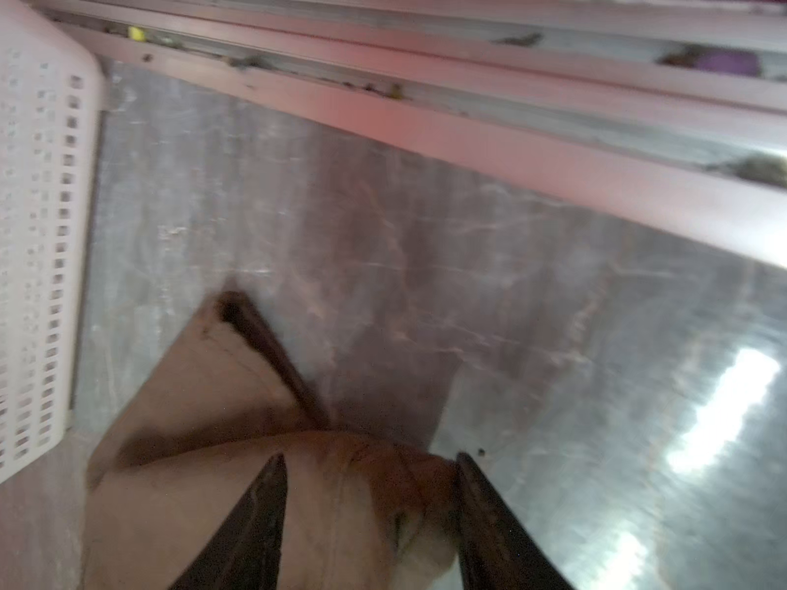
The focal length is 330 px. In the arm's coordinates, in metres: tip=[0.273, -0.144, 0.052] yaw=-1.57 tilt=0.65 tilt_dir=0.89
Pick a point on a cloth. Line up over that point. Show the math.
Cloth: pixel (214, 412)
Spot straight below the gripper: (416, 417)
Gap right in the image ≈ -0.112 m
Gap up in the image ≈ -0.020 m
Image right, in the arm's axes = (cos(yaw), sin(yaw)) = (cos(-1.57), sin(-1.57)) = (0.001, -1.000)
Image up, in the arm's axes = (-sin(yaw), cos(yaw)) = (1.000, 0.001)
Move = gap right × image right + gap up × image up = -0.112 × (0.001, -1.000) + (-0.020) × (1.000, 0.001) = (-0.020, 0.112) m
Target = tip + move = (0.273, -0.144) + (-0.020, 0.112) = (0.253, -0.032) m
Distance to move = √((-0.020)² + 0.112²) = 0.114 m
Already lined up (within 0.02 m)? 0.114 ≥ 0.02, so no
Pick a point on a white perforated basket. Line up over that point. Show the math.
White perforated basket: pixel (1, 84)
Spot straight below the gripper: (416, 417)
Gap right in the image ≈ -0.189 m
Gap up in the image ≈ 0.136 m
Image right, in the arm's axes = (cos(yaw), sin(yaw)) = (cos(-1.57), sin(-1.57)) = (0.001, -1.000)
Image up, in the arm's axes = (-sin(yaw), cos(yaw)) = (1.000, 0.001)
Move = gap right × image right + gap up × image up = -0.189 × (0.001, -1.000) + 0.136 × (1.000, 0.001) = (0.136, 0.189) m
Target = tip + move = (0.273, -0.144) + (0.136, 0.189) = (0.409, 0.045) m
Distance to move = √(0.136² + 0.189²) = 0.233 m
Already lined up (within 0.02 m)? 0.233 ≥ 0.02, so no
